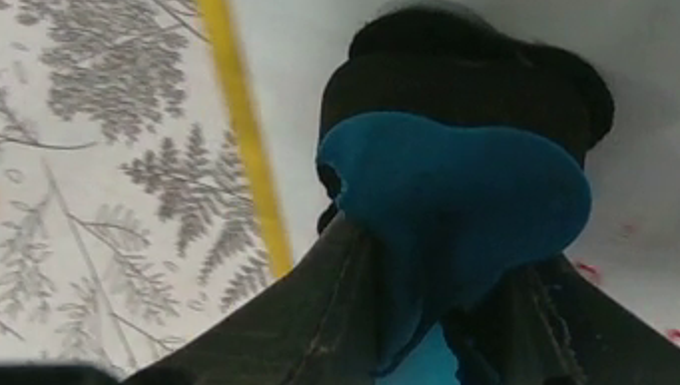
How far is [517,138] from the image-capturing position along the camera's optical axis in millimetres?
108

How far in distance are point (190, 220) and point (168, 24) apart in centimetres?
7.2

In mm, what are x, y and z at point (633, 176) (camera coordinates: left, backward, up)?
(-46, -132, 2)

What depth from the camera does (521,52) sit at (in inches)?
4.67

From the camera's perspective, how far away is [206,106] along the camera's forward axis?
1.056ft

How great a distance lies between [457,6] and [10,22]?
0.881 ft

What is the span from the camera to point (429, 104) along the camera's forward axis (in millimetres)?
110

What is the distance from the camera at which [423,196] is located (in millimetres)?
116

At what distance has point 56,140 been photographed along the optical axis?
337 mm

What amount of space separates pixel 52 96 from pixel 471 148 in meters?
0.261

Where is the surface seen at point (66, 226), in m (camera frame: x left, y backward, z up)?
(0.100, -0.337, -0.012)

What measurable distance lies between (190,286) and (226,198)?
34mm

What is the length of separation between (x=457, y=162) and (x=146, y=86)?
0.235 meters

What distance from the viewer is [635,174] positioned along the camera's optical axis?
0.131m

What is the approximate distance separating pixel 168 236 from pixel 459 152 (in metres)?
0.230

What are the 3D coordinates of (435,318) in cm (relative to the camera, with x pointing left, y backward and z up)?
(-1.4, -12.8, -1.8)

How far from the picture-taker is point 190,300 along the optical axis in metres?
0.324

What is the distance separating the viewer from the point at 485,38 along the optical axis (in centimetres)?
11.8
